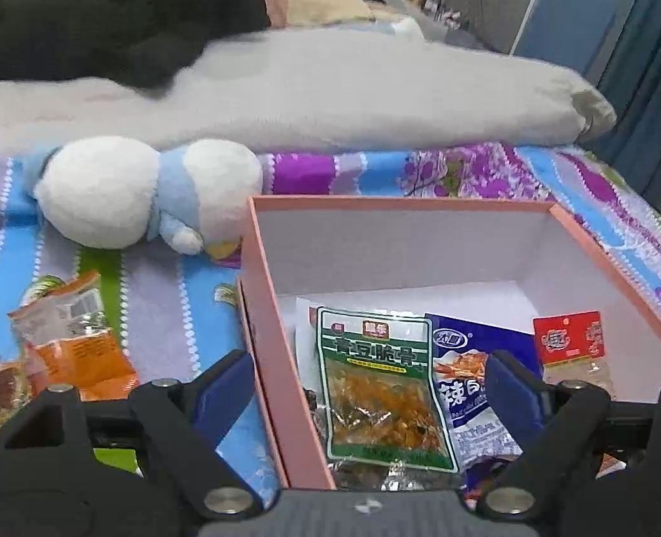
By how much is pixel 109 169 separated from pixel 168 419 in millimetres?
374

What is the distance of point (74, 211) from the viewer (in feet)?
1.262

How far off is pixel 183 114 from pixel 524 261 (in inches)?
18.64

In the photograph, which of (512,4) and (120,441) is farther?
(512,4)

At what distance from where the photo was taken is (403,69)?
826 mm

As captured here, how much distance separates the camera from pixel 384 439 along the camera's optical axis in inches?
12.07

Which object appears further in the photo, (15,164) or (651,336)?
(15,164)

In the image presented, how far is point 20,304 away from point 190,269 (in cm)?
17.6

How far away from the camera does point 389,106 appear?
2.292ft

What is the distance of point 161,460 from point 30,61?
28.32 inches

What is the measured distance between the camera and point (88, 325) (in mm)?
345

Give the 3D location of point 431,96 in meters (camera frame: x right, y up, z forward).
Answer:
(0.169, 0.294, 0.764)

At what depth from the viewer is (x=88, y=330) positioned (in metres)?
0.343

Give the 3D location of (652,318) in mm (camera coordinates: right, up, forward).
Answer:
(296, -50, 368)

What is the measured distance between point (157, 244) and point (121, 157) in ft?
0.345

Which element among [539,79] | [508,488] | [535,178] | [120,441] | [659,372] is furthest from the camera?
[539,79]

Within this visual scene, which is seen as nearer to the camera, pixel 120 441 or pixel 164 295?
pixel 120 441

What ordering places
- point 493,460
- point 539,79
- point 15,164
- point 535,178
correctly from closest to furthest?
point 493,460, point 15,164, point 535,178, point 539,79

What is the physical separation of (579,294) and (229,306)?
35.7 centimetres

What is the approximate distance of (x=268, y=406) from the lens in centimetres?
34.0

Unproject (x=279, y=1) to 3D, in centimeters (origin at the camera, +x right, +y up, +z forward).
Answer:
(-13.3, 63.2, 100.6)

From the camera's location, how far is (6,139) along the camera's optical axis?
1.528ft

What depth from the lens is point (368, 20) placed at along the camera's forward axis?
3.603 feet
